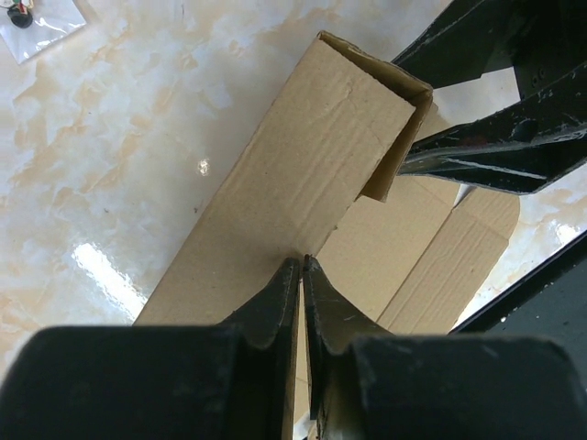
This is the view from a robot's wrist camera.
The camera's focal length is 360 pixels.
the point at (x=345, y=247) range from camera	0.26 metres.
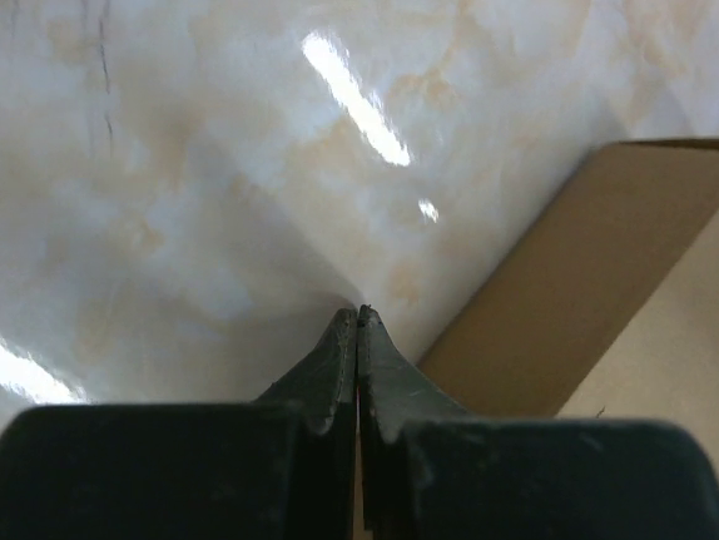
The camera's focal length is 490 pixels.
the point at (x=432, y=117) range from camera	0.15 metres.
